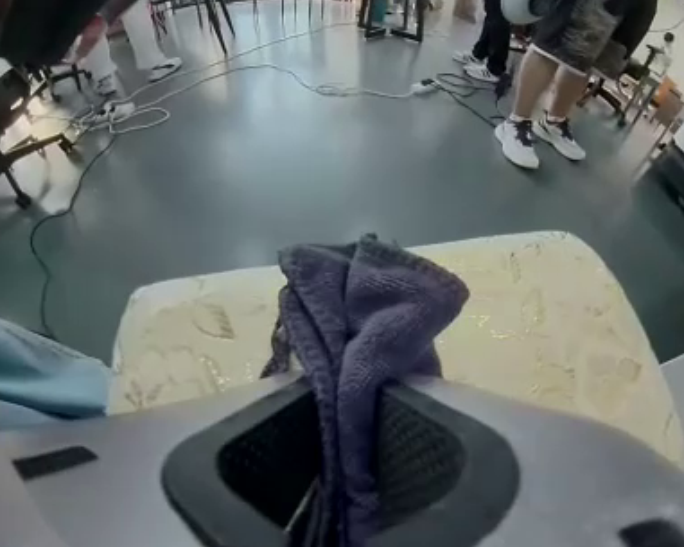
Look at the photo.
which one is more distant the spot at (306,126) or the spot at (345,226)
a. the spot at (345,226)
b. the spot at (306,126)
b.
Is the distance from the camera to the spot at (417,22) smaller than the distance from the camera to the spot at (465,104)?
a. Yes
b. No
b.
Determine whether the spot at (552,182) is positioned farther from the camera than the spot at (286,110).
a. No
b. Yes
a.
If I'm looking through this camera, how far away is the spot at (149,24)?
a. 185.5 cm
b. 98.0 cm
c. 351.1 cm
b.
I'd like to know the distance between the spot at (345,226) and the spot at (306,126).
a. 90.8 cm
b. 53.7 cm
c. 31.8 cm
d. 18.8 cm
b.
